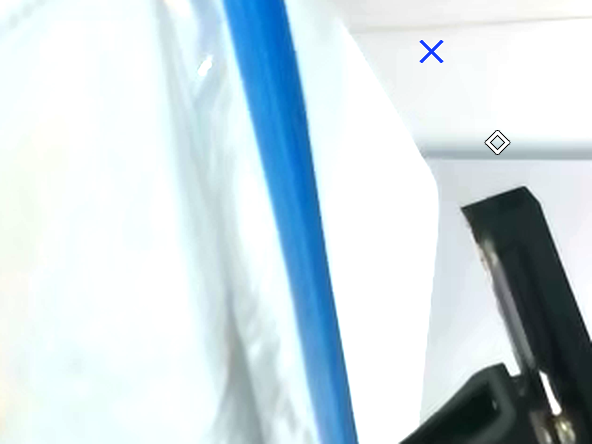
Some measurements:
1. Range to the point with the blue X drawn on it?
4.2 feet
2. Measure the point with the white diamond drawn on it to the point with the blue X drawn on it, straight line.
0.5 feet
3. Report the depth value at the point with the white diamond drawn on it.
3.9 feet
